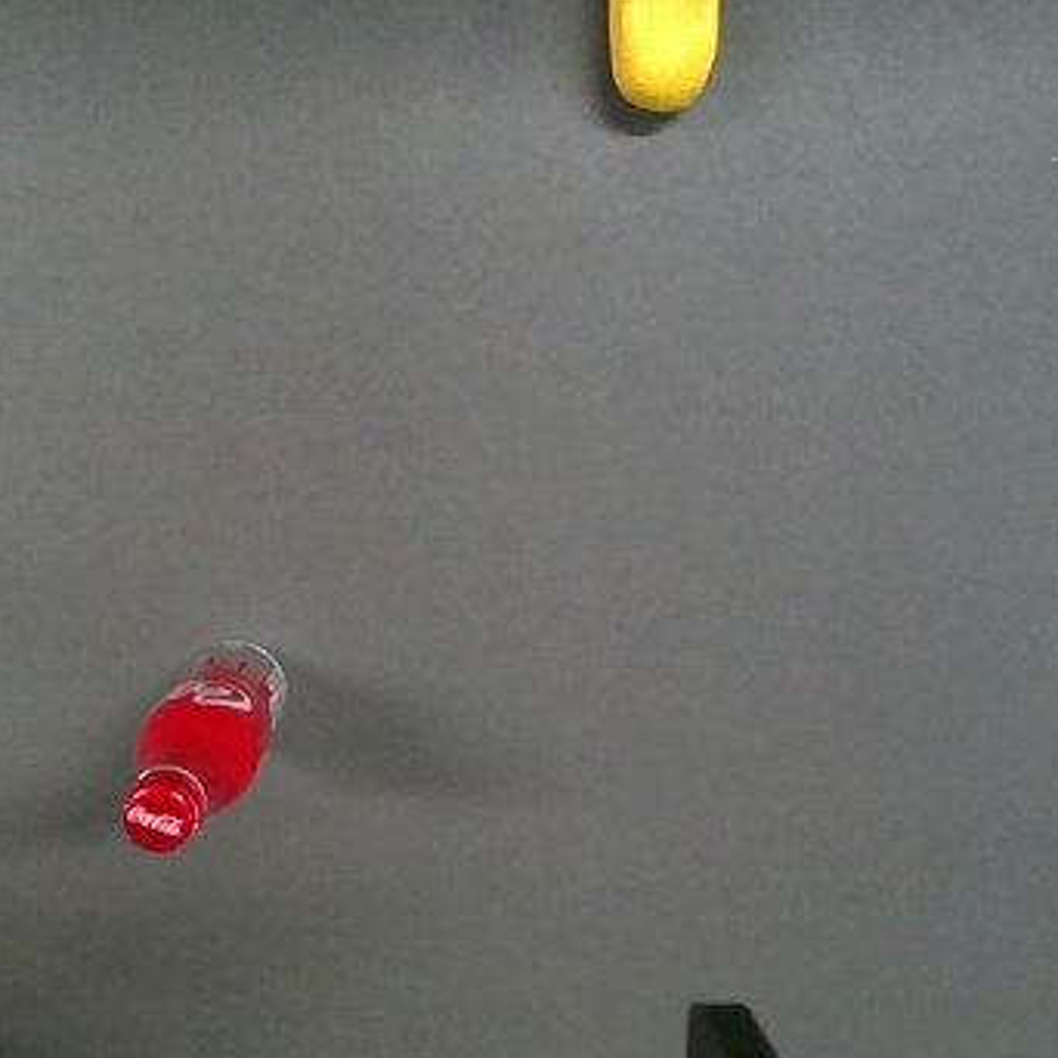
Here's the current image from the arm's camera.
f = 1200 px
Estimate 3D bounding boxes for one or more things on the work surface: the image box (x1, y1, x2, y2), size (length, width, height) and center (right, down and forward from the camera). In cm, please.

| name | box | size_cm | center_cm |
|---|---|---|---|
| red coca-cola bottle | [124, 640, 285, 854] | [4.5, 4.1, 19.1] | [-13.6, 8.3, 51.1] |

